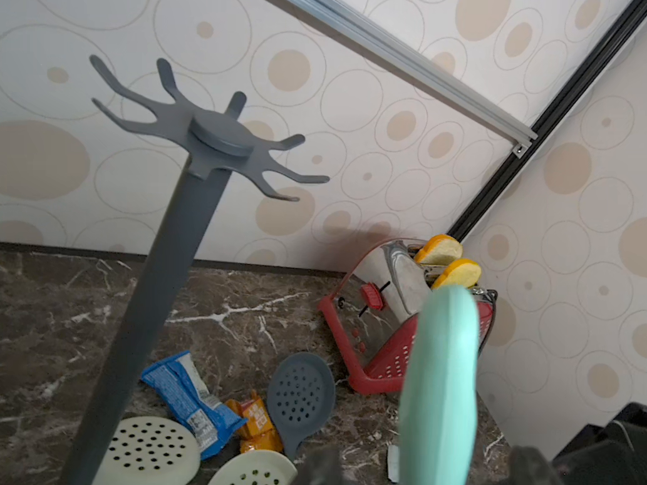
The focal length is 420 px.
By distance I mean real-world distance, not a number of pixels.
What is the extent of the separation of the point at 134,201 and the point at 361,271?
13.32 inches

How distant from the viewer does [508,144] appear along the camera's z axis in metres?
0.853

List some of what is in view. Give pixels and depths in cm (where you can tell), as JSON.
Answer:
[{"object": "mint handle", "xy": [439, 407]}, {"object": "rack", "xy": [138, 309], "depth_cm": 24.4}]

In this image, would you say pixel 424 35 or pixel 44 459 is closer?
pixel 44 459

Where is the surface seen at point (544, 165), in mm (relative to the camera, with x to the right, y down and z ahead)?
(481, -158, 830)

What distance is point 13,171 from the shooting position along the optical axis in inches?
23.28

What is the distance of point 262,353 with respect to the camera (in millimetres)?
666

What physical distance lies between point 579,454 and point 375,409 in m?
0.600

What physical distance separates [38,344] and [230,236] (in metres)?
0.297

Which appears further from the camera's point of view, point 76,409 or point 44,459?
point 76,409

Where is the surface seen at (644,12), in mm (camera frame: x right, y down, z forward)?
(604, -412, 668)

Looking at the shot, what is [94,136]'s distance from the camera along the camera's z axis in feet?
1.938

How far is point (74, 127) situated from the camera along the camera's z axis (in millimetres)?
577

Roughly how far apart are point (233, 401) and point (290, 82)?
0.406 metres

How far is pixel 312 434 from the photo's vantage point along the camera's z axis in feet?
1.970

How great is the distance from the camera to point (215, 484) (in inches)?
19.19

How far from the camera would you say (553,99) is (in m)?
0.798

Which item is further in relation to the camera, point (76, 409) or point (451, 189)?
point (451, 189)
